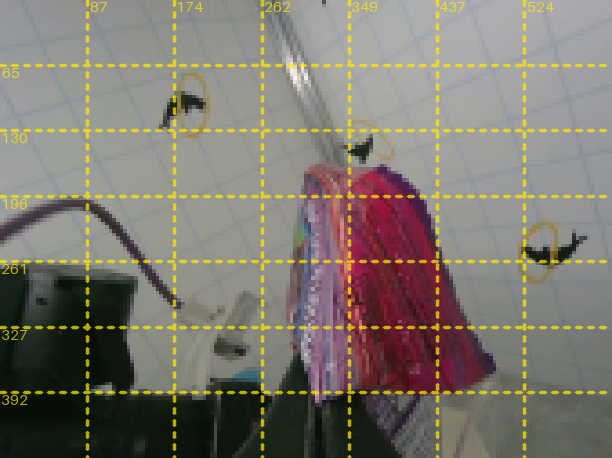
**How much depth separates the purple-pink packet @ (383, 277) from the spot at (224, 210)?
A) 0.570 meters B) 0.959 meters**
A

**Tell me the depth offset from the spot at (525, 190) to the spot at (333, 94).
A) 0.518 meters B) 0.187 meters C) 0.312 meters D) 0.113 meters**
B

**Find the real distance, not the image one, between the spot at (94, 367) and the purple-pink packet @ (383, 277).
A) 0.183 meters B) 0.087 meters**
A

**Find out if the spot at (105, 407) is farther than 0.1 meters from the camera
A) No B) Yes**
B

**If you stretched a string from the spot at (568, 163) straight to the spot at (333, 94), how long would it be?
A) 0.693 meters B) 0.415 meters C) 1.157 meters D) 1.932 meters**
B

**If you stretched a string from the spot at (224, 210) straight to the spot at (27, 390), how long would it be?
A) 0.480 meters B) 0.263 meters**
A

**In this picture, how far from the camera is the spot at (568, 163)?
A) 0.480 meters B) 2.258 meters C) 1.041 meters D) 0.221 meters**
A

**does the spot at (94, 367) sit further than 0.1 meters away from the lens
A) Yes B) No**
A

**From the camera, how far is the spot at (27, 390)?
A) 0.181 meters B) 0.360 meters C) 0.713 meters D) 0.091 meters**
A

